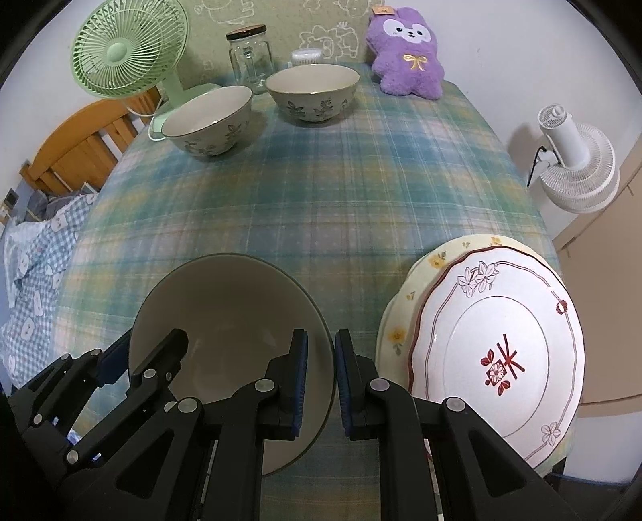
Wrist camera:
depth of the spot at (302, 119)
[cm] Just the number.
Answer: 28.1
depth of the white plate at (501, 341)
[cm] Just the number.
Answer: 14.8
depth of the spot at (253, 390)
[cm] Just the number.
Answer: 7.4
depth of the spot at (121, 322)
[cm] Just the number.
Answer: 20.1
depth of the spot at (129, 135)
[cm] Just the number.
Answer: 48.3
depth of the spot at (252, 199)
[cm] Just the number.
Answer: 24.8
